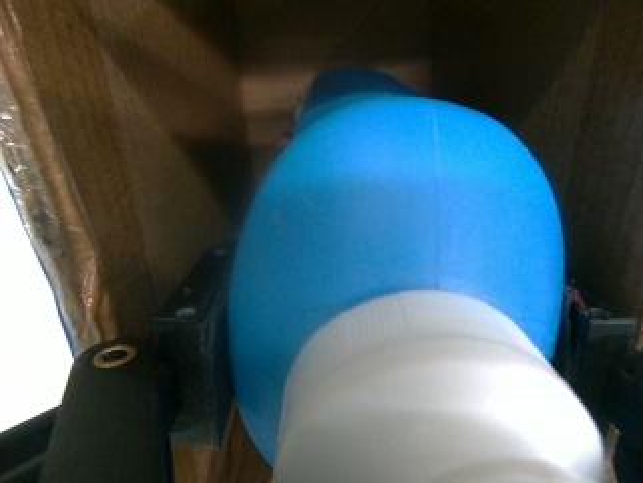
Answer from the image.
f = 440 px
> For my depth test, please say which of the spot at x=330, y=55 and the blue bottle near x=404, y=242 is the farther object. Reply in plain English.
Ranking the spot at x=330, y=55 and the blue bottle near x=404, y=242 by depth, the farther comes out as the spot at x=330, y=55.
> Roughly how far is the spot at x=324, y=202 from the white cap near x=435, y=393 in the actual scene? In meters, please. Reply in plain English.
Straight-line distance, the spot at x=324, y=202 to the white cap near x=435, y=393: 0.030 m.
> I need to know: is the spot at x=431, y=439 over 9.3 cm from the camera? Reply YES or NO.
NO
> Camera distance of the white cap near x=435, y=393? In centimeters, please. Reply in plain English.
The camera is separated from the white cap near x=435, y=393 by 4.7 cm.
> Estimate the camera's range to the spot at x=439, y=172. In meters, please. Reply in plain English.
The estimated depth of the spot at x=439, y=172 from the camera is 0.063 m.
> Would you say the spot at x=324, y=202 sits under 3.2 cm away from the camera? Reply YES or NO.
NO
